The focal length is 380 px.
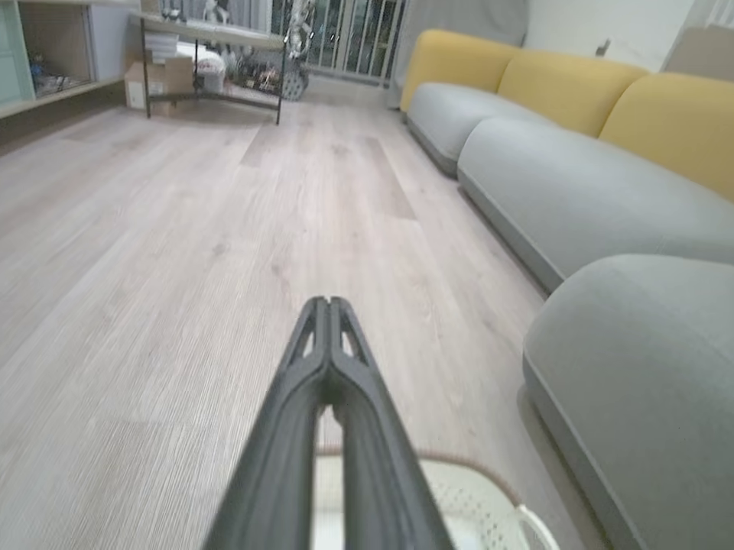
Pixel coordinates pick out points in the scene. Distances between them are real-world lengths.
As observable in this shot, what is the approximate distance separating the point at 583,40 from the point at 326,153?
187.9cm

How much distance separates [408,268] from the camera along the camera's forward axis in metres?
1.110

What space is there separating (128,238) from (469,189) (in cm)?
131.4

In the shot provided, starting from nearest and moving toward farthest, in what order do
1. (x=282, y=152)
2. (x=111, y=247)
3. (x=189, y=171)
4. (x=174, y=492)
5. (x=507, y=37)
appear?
1. (x=174, y=492)
2. (x=111, y=247)
3. (x=189, y=171)
4. (x=282, y=152)
5. (x=507, y=37)

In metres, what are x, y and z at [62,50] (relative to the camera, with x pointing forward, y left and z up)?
(1.461, 1.334, 0.990)

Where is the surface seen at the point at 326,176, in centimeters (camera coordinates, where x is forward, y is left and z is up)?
(159.9, 17.9, 42.6)

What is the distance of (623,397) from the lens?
513 mm

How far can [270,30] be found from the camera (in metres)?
3.098

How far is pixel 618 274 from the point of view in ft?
1.907

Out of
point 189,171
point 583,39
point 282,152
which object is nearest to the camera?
point 189,171

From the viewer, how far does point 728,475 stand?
1.269 feet

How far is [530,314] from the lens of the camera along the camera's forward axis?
104.3cm

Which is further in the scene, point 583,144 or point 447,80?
point 447,80

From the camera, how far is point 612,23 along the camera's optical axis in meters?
2.149

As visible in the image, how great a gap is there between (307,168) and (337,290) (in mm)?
883

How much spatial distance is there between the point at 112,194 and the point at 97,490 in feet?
3.121

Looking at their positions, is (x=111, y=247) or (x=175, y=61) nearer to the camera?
(x=111, y=247)

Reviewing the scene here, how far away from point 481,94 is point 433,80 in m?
0.533

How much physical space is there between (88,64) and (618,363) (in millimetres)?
2137

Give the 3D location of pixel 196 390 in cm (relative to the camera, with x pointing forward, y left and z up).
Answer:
(62.3, 29.2, -19.8)

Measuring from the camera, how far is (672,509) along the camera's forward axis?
42.9 cm

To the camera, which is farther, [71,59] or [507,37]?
[507,37]

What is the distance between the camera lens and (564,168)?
1.115 metres
